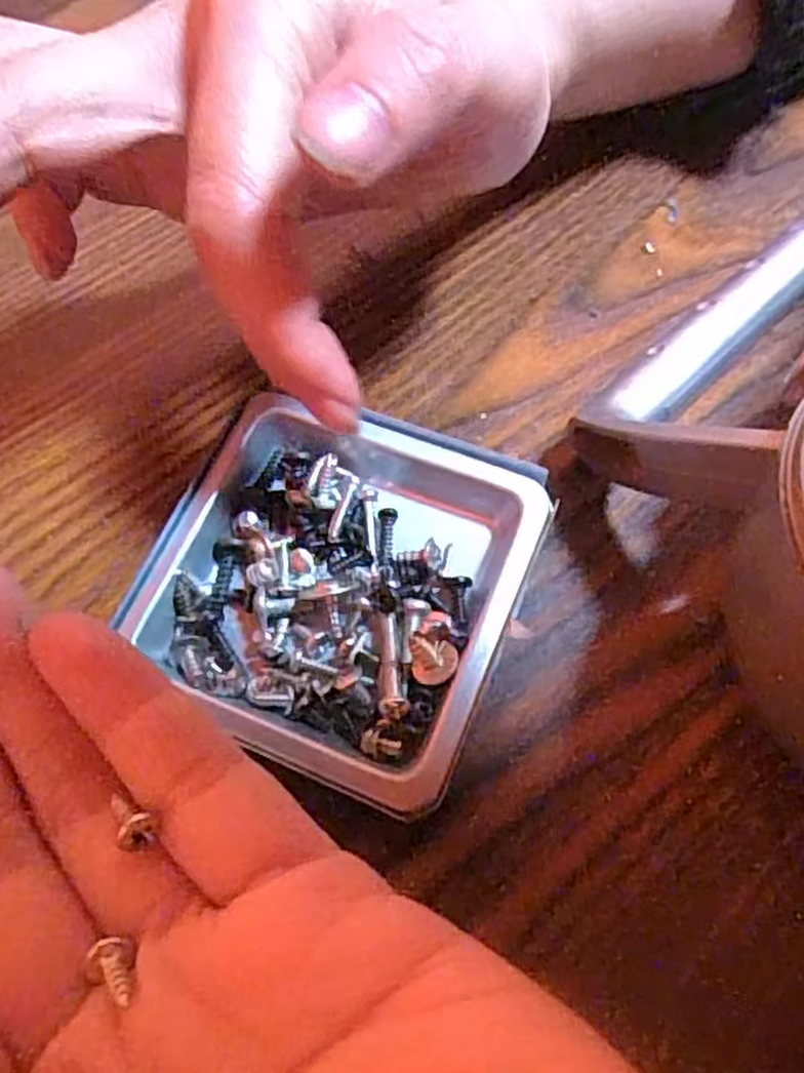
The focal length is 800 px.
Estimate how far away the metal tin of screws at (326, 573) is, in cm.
15.8
